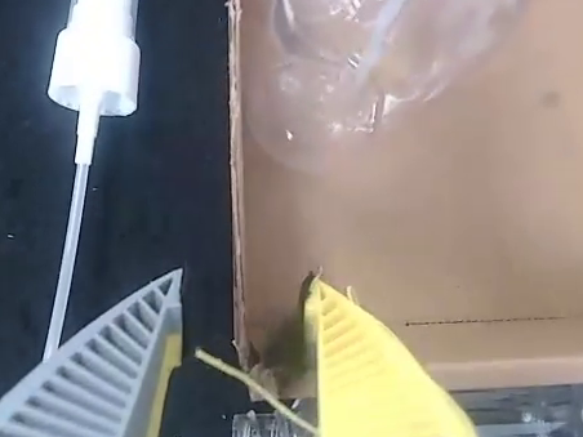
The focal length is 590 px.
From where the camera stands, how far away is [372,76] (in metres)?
0.169

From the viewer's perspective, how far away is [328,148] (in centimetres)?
16.5

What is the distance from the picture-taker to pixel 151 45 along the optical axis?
0.573 ft

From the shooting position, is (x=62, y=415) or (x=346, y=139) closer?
(x=62, y=415)

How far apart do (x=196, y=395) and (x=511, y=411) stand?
0.091 meters

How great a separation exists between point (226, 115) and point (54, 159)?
0.052m

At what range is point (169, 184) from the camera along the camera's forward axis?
171mm

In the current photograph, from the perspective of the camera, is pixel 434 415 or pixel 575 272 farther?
pixel 575 272

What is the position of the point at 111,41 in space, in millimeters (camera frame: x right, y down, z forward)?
(-50, -49, 160)

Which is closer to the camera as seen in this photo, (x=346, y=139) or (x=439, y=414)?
(x=439, y=414)

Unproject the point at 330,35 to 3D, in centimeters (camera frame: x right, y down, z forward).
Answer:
(1.2, -5.4, 17.4)

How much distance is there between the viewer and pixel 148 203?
17.0 cm

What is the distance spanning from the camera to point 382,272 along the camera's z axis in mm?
165

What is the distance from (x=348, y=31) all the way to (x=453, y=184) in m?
0.056

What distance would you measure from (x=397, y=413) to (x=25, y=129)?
132mm

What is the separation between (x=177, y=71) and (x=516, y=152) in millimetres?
107

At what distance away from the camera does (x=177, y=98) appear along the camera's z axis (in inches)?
6.86

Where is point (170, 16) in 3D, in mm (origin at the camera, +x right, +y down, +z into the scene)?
(-37, -62, 176)

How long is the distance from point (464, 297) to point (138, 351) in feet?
0.329

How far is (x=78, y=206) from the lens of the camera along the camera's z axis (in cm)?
16.5

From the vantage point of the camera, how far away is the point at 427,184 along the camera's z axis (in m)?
0.176
